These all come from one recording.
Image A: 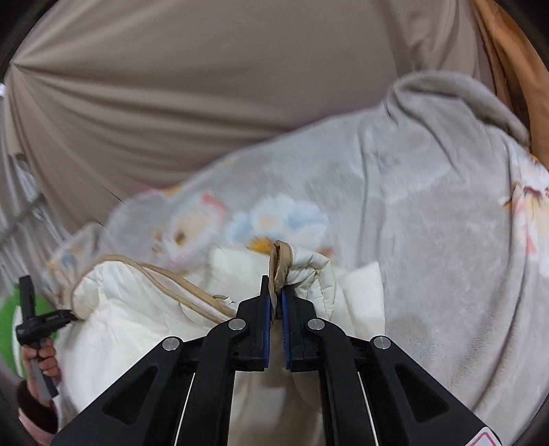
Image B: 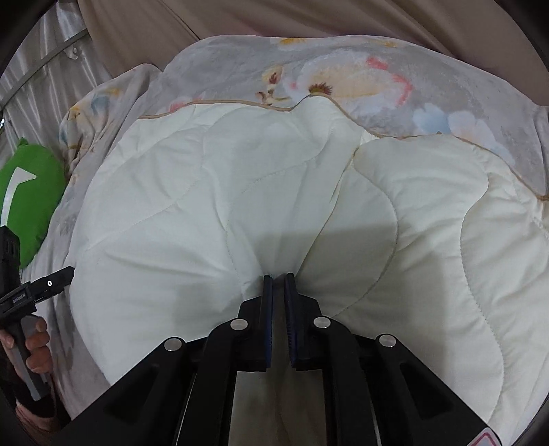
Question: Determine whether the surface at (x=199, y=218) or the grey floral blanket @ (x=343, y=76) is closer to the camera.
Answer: the surface at (x=199, y=218)

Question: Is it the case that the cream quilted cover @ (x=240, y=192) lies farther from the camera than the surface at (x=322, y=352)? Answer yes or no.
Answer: yes

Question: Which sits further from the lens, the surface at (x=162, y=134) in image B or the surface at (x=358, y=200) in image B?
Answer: the surface at (x=162, y=134) in image B

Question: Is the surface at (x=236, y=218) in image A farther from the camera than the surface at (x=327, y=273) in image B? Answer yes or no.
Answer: yes

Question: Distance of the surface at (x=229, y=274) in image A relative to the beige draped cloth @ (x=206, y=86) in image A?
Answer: roughly 38.6 centimetres

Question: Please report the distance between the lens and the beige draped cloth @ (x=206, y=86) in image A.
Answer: roughly 35.4 centimetres

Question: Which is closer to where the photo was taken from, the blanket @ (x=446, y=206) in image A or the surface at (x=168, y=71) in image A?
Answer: the blanket @ (x=446, y=206) in image A

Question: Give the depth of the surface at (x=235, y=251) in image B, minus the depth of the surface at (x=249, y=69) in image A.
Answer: -20.1 centimetres

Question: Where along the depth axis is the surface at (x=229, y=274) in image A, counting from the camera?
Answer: roughly 21.3 centimetres

